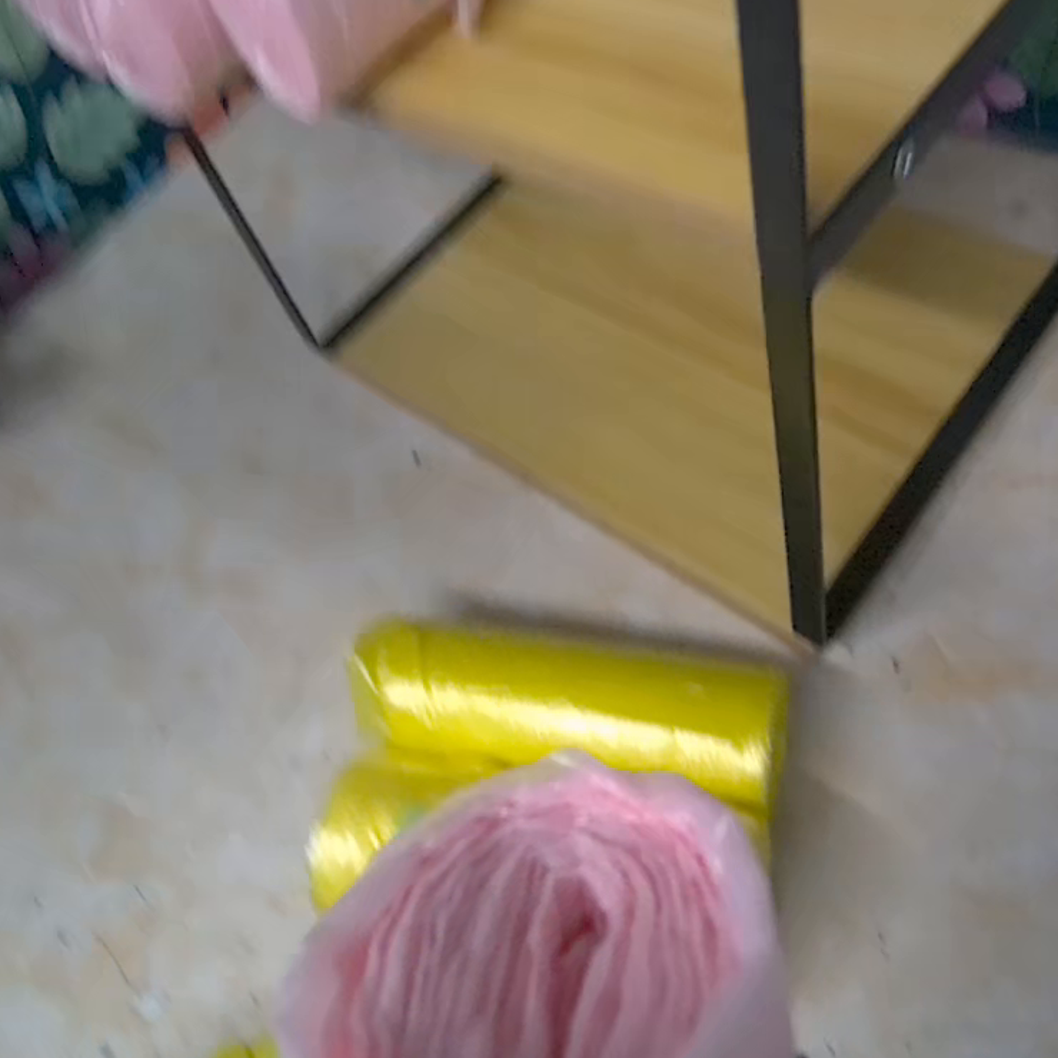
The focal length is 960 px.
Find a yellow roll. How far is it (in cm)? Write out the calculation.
Position in the image: (503, 696)
Edge pixels: (352, 675), (782, 740)
Apparent size = sqrt((782 - 352)**2 + (740 - 675)**2) = 435 px
Physical size ~ 14.2 cm
Distance = focal length * physical size / apparent size = 960 * 14.2 / 435 = 31.3 cm
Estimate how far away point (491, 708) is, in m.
0.31
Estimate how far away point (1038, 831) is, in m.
0.30
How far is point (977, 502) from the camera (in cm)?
36.2
